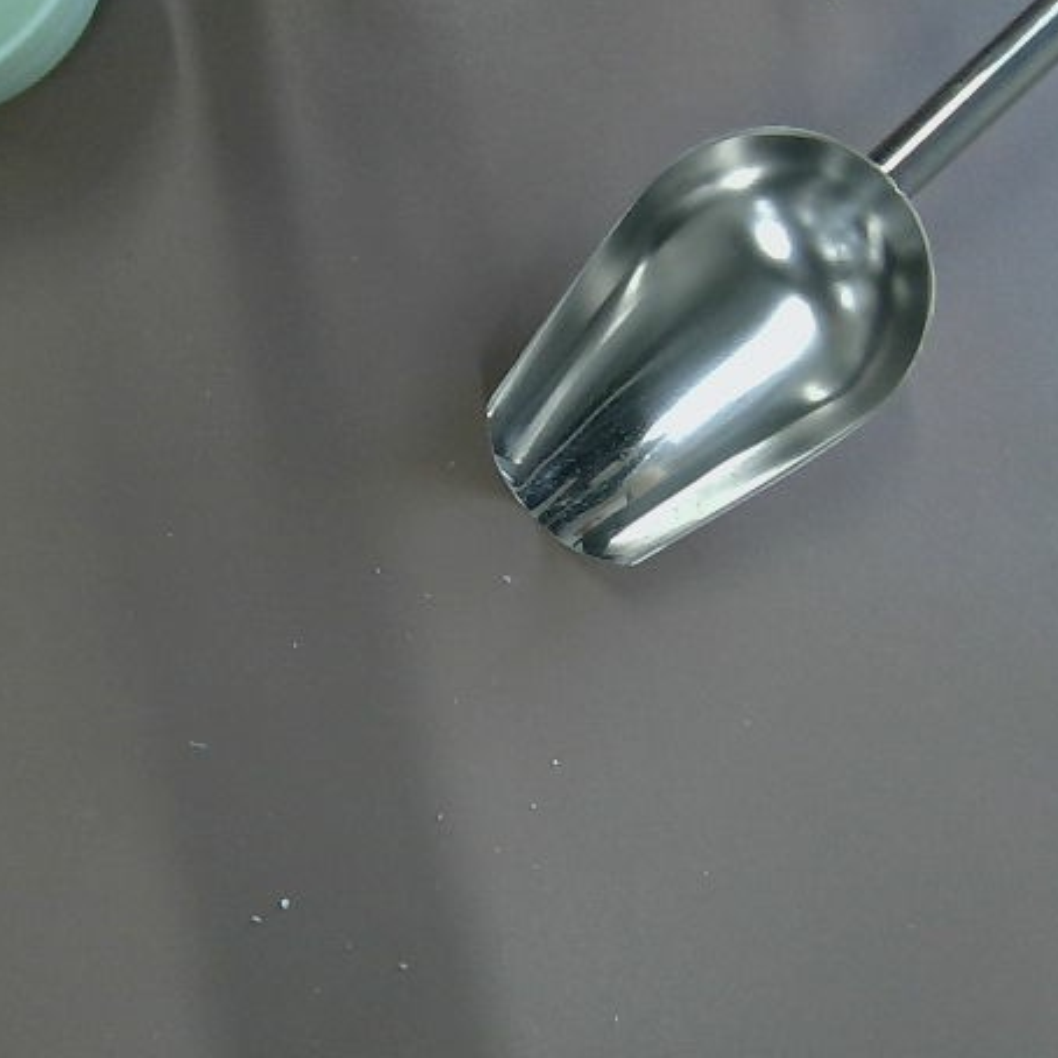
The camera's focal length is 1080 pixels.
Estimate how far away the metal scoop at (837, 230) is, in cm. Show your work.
True size ≈ 8.0 cm
Endpoints: (739, 132), (929, 322)
Apparent size = √((929 - 739)² + (322 - 132)²) = 269 px
Depth = focal length × true size / apparent size = 1080 × 8.0 / 269 = 32.1 cm
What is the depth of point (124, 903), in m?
0.36
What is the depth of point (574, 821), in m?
0.36
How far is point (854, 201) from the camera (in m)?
0.32
